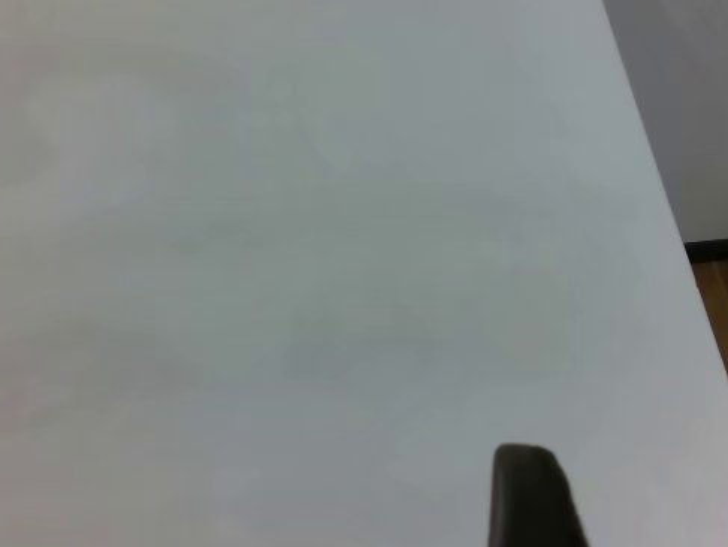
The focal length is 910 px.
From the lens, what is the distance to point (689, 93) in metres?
1.212

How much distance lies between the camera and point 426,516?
1.556 ft

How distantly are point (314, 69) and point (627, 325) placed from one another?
263 millimetres

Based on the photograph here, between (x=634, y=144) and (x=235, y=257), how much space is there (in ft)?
0.891

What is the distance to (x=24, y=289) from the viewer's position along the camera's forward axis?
52.0 cm

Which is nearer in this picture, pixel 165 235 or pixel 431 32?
pixel 165 235

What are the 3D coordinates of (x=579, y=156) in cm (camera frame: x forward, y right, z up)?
(59.4, 13.9, 7.6)

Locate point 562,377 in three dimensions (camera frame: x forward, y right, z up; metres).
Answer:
(0.518, 0.112, -0.059)

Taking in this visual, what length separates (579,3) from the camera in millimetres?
659

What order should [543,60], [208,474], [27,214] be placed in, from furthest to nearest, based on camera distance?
[543,60], [27,214], [208,474]

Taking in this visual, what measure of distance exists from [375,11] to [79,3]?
0.675 feet

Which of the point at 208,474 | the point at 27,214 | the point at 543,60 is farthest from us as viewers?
the point at 543,60

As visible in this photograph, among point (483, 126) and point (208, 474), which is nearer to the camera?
point (208, 474)

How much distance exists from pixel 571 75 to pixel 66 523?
1.398 ft

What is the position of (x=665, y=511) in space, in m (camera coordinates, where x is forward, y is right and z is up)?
(0.485, 0.157, -0.124)

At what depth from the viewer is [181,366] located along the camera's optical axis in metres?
0.503

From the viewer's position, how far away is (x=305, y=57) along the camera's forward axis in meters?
0.618

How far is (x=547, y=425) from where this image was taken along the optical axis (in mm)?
503

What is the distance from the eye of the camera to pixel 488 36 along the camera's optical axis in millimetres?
639

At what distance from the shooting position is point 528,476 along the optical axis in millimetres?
114

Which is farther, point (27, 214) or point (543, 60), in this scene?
point (543, 60)

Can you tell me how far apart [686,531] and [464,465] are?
0.386 feet

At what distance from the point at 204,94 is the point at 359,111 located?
10.3cm
